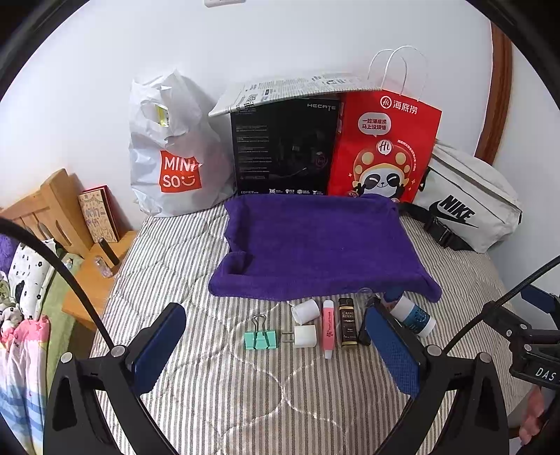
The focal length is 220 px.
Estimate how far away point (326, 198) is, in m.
0.439
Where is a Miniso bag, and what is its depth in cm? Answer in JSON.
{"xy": [181, 168], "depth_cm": 35.2}
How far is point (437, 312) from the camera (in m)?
0.287
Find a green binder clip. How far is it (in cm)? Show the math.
Position in the image: (257, 338)
Endpoints: (245, 332), (274, 330)
Size in pixels = sqrt((274 - 245)^2 + (332 - 330)^2) = 29 px
True size ≈ 3.8 cm
Depth = focal length * true size / size in pixels = 220 * 3.8 / 29 = 28.8 cm
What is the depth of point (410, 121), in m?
0.327
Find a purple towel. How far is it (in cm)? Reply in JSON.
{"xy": [294, 247], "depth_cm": 38.7}
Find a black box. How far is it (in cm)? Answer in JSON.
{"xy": [282, 141], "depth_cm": 39.6}
